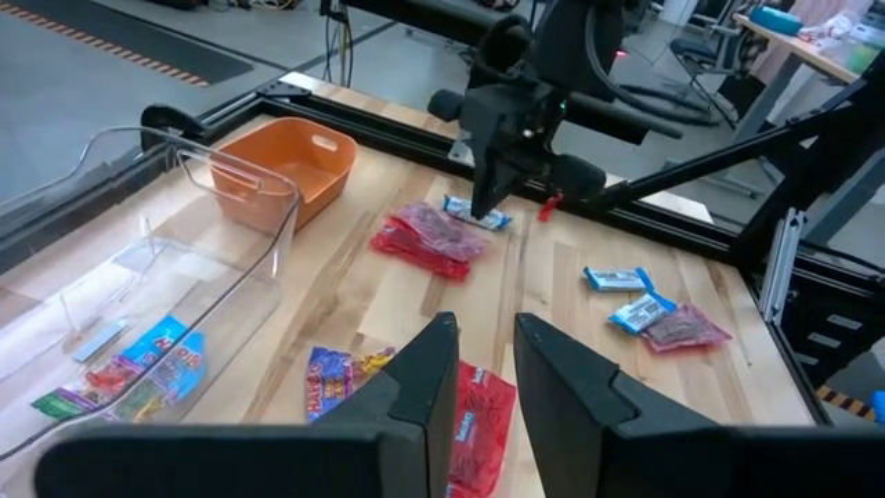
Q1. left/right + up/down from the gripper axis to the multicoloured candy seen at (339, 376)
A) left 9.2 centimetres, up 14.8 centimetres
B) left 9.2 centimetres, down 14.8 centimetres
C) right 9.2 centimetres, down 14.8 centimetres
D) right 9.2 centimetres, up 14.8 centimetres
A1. B) left 9.2 centimetres, down 14.8 centimetres

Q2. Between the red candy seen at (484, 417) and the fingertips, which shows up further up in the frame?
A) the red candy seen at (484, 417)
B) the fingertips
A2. B) the fingertips

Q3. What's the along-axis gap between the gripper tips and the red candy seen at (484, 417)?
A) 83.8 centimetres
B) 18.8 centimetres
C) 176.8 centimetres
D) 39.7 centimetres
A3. B) 18.8 centimetres

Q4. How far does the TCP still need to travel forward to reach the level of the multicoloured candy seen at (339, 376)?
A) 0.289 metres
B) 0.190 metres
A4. B) 0.190 metres

